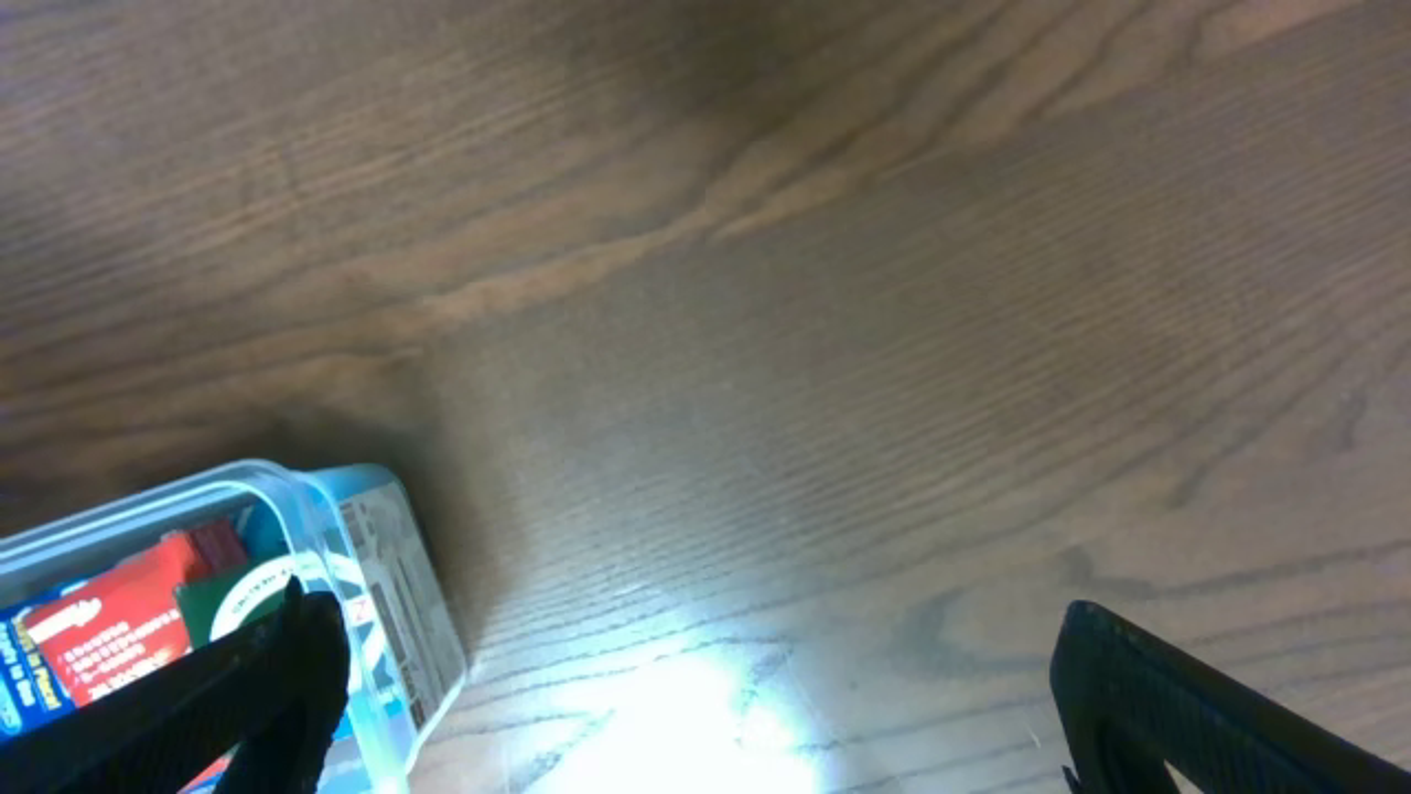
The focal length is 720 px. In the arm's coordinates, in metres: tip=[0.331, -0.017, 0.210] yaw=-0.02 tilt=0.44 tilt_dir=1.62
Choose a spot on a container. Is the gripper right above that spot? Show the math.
Container: at (325, 517)
Where the gripper would land: (718, 480)
Offset right in the picture ≈ -0.138 m
Offset up in the picture ≈ -0.008 m
Picture right, in the arm's axes = (cos(yaw), sin(yaw)) = (cos(-0.02), sin(-0.02)) = (1.000, -0.020)
Picture up, in the arm's axes = (-sin(yaw), cos(yaw)) = (0.020, 1.000)
Move = offset right * picture right + offset up * picture up = -0.138 * (1.000, -0.020) + (-0.008) * (0.020, 1.000) = (-0.138, -0.005) m
Goal = tip + move = (0.331, -0.017) + (-0.138, -0.005) = (0.193, -0.022) m
Distance to move = sqrt((-0.138)^2 + (-0.005)^2) = 0.138 m
Lined up (within 0.02 m)? 0.138 >= 0.02, so no
